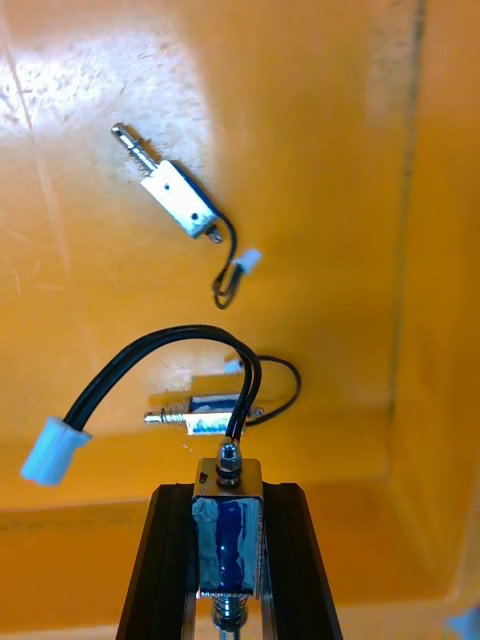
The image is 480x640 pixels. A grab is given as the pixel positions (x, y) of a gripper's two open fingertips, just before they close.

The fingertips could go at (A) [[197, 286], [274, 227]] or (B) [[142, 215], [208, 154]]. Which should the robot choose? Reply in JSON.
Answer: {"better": "B", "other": "misses"}

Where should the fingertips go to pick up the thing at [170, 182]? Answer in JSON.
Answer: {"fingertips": [[160, 234], [225, 175]]}

